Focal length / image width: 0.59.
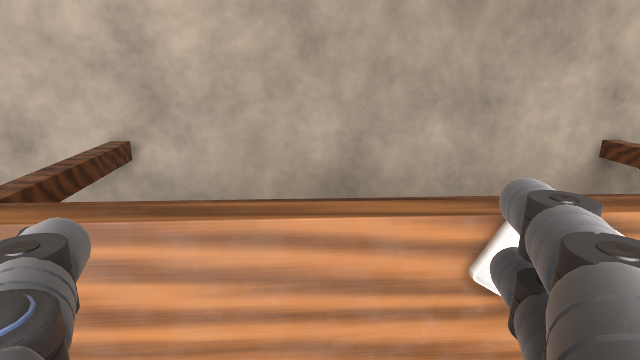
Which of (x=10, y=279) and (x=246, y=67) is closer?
(x=10, y=279)

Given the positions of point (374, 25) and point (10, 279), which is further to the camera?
point (374, 25)

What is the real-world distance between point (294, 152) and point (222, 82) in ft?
0.99

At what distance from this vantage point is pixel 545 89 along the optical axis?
3.990ft

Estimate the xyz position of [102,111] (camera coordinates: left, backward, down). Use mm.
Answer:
(645, -1130, -203)

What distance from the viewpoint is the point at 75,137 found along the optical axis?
1145mm

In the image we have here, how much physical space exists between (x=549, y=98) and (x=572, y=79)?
0.09 metres

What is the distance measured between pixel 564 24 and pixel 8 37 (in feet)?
5.30

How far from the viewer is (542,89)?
121.6cm

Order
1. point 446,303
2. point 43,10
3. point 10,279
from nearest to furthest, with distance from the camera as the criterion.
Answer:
1. point 10,279
2. point 446,303
3. point 43,10

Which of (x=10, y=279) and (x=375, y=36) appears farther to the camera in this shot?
(x=375, y=36)

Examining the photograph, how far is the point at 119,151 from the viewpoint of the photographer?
3.565 ft

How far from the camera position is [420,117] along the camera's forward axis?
121.0cm

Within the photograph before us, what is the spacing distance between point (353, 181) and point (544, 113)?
65.8 centimetres

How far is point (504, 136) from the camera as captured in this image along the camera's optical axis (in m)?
1.25

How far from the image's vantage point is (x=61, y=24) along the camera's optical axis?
3.471 feet

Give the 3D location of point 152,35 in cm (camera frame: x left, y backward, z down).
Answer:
(47.6, -108.4, -41.1)

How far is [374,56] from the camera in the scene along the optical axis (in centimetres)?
114.7

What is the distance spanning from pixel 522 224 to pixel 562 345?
0.243 ft

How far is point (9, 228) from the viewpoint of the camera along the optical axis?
0.41 m

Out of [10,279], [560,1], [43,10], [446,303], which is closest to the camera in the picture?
[10,279]

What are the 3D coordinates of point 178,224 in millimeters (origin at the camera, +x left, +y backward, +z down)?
(159, -429, 50)

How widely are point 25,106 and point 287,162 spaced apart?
77.8 cm
